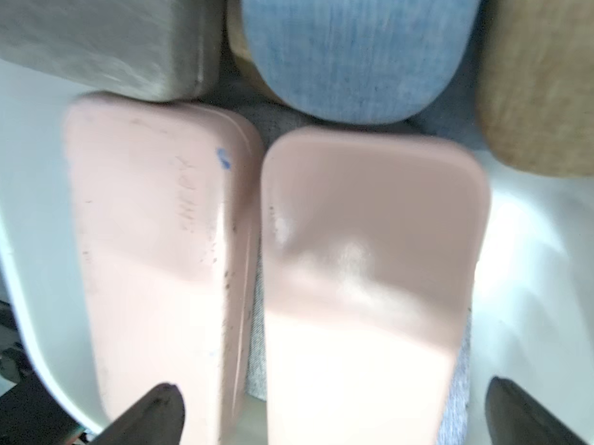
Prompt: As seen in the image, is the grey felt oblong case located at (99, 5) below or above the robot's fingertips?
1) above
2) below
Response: 1)

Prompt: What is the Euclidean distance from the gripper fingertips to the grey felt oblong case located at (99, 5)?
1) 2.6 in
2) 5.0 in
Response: 2)

